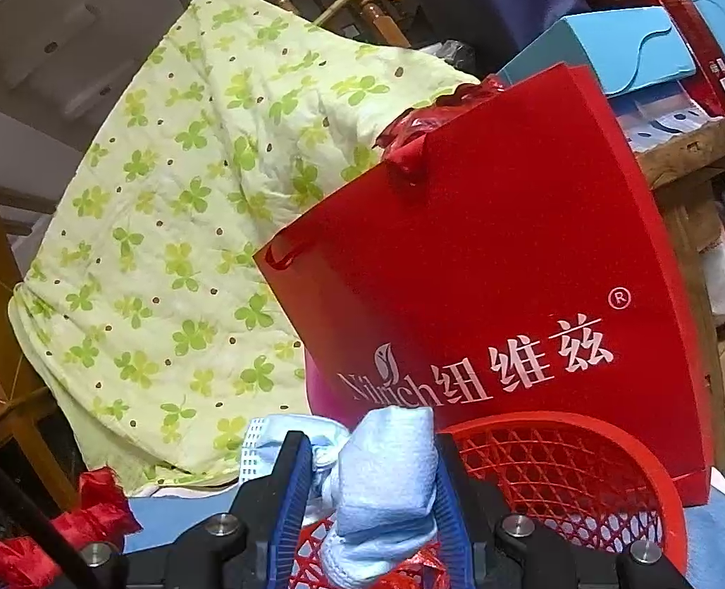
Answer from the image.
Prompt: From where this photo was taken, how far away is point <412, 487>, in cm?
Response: 10.1 cm

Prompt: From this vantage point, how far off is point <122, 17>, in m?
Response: 2.197 m

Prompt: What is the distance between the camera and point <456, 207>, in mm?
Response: 240 mm

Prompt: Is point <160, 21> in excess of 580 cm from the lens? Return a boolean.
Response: false

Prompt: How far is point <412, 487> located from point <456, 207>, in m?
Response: 0.175 m

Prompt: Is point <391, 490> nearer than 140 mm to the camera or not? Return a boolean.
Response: true

